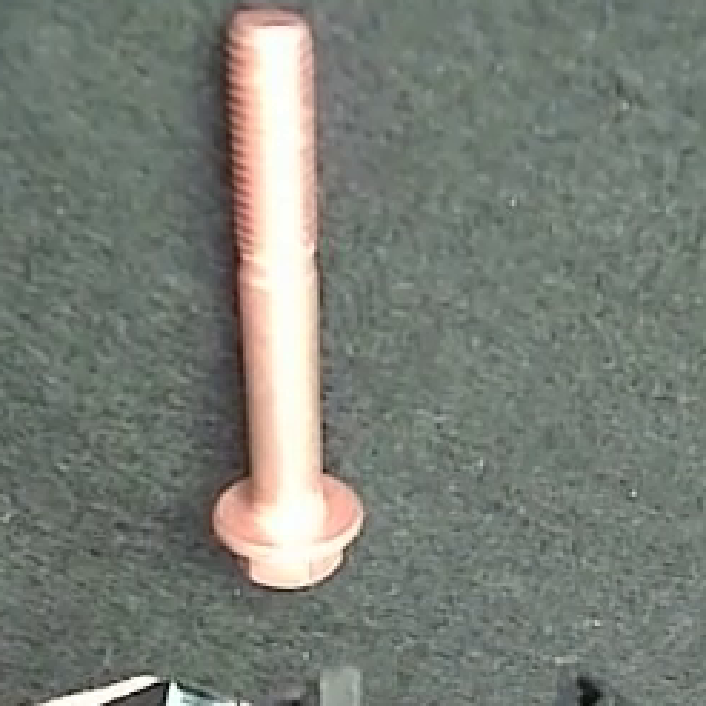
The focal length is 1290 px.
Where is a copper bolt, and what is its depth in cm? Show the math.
Position in the image: (275, 301)
Edge pixels: (288, 12), (288, 590)
Span in pixels = 590 - 12 = 578 px
True span ≈ 7.5 cm
Distance = focal length · true span / span in pixels = 1290 · 7.5 / 578 = 16.7 cm
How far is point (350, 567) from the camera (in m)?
0.195
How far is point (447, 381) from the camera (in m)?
0.173
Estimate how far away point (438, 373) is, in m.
0.173
